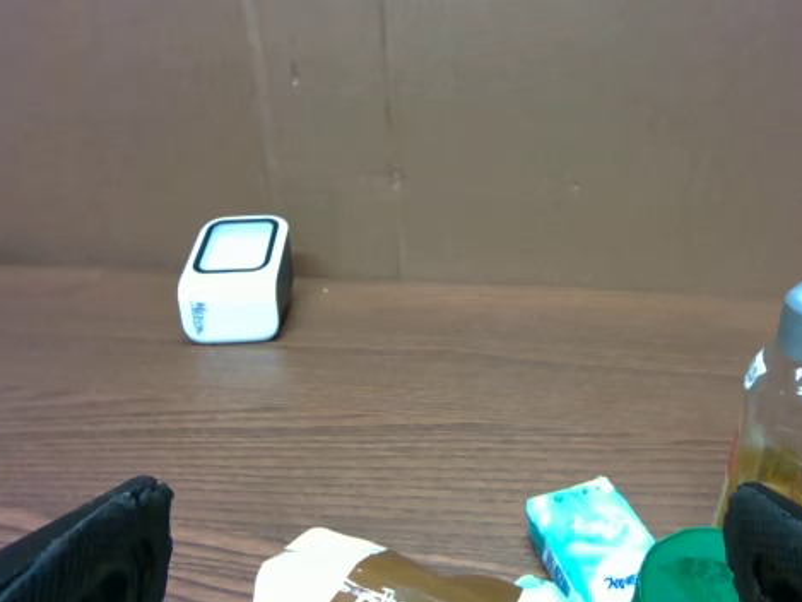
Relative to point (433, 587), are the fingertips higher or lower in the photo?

higher

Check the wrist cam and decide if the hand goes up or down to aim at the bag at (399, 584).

down

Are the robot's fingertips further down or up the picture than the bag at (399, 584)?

up

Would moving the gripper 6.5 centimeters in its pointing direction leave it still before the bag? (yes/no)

yes

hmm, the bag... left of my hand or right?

left

